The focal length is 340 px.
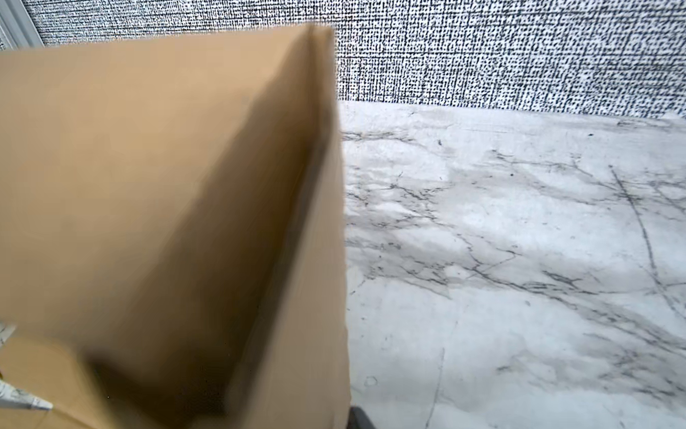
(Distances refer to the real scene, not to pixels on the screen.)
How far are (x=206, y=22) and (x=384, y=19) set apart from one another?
0.739ft

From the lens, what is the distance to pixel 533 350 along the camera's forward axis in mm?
186

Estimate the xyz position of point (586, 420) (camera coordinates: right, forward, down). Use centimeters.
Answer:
(9.9, 16.5, 8.1)

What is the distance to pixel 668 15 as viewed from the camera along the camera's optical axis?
0.340 m

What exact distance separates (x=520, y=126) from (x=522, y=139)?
0.066ft

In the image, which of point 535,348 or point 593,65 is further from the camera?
point 593,65

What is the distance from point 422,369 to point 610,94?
329mm

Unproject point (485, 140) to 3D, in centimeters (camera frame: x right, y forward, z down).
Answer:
(11.5, 32.5, -5.8)

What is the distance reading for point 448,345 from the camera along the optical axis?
186 millimetres

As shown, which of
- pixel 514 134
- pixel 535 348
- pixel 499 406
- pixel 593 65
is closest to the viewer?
pixel 499 406

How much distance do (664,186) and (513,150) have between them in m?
0.089

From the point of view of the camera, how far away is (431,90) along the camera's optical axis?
0.408 metres

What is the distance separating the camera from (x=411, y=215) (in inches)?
10.13

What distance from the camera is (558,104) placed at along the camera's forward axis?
387 millimetres

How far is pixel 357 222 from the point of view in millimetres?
253

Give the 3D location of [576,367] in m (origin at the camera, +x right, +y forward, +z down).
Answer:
(0.105, 0.181, 0.067)

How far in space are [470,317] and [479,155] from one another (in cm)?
15.1

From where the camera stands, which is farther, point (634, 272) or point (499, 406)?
point (634, 272)

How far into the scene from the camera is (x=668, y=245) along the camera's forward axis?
237mm

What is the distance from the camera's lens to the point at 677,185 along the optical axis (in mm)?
277

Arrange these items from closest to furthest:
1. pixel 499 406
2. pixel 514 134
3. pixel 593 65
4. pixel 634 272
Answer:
pixel 499 406
pixel 634 272
pixel 514 134
pixel 593 65

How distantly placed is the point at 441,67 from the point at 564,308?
0.270 m
